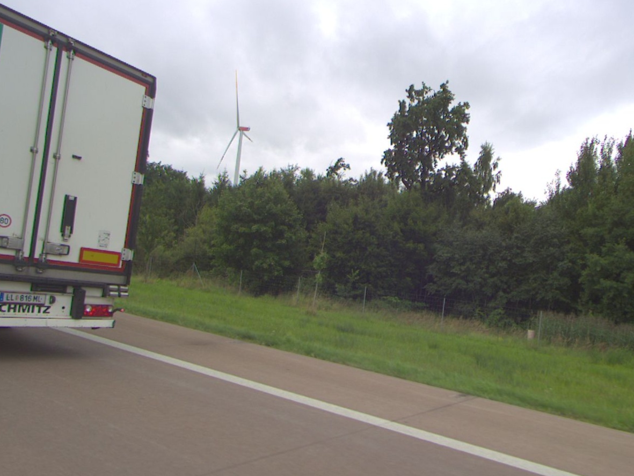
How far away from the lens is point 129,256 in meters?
6.80

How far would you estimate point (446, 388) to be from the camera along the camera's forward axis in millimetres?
8329

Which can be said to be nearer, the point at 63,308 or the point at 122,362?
the point at 63,308

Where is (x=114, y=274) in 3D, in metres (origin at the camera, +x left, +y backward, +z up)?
(2.36, -6.63, -0.43)

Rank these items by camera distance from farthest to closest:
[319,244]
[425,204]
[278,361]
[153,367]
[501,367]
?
1. [425,204]
2. [319,244]
3. [501,367]
4. [278,361]
5. [153,367]

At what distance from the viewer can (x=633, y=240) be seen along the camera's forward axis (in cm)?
3203

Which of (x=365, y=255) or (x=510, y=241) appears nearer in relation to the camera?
(x=510, y=241)

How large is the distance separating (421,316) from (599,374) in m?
18.6

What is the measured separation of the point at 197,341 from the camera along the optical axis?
34.5ft

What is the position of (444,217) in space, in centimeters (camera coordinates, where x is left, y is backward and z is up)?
(-1091, -4471, 177)

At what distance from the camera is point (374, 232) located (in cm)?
3957

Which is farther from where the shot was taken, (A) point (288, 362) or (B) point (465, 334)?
(B) point (465, 334)

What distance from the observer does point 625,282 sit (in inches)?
1169

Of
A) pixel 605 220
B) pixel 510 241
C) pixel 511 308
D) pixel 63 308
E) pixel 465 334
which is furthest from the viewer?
pixel 511 308

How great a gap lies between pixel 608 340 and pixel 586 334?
3.90 ft

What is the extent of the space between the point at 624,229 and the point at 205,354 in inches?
1151

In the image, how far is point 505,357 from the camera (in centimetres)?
1727

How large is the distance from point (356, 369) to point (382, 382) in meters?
1.02

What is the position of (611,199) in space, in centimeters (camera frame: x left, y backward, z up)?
(-2000, -3407, 264)

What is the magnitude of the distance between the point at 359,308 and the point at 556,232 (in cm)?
1390

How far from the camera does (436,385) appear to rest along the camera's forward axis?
8.47 m

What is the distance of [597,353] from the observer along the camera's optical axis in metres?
21.2

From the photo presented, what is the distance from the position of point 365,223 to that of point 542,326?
18376mm
